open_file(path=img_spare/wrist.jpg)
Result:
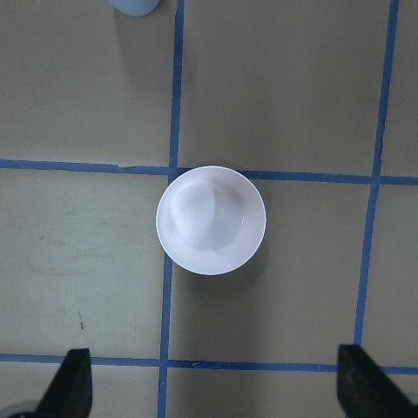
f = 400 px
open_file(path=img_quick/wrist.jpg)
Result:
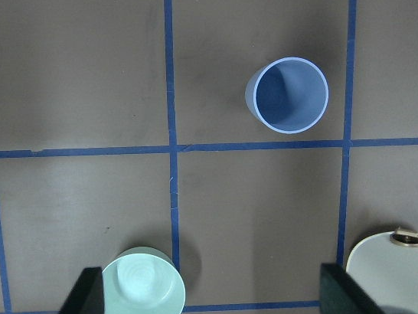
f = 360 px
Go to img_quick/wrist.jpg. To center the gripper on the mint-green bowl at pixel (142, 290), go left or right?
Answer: left
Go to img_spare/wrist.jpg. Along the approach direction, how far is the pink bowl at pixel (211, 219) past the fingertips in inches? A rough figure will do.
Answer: 13
